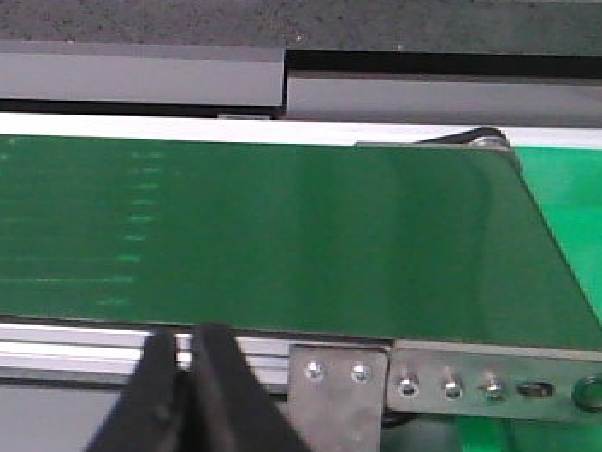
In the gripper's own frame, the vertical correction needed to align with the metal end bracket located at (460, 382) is 3.8 in down.
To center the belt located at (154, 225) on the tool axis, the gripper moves 0.5 in left and 3.1 in down.
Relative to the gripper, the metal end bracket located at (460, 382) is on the right.
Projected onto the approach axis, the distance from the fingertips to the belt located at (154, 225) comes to 8.9 in.
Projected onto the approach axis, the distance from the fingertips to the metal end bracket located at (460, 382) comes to 5.5 in.
